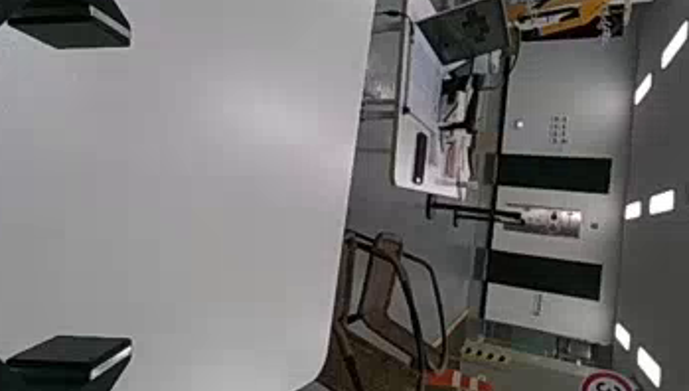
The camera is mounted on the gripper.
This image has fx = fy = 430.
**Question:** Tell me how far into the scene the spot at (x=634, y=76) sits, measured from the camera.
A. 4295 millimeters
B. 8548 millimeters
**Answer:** B

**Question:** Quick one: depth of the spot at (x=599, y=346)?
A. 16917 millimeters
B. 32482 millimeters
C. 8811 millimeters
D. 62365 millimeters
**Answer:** C

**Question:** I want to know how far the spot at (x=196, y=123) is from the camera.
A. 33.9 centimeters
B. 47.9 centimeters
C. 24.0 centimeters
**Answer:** A

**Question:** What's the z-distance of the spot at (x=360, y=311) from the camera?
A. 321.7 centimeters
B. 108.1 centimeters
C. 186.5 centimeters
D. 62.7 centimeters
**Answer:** C

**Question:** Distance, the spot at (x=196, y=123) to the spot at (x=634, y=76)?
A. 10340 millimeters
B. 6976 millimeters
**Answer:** A

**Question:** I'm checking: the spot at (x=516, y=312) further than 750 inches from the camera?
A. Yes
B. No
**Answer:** B

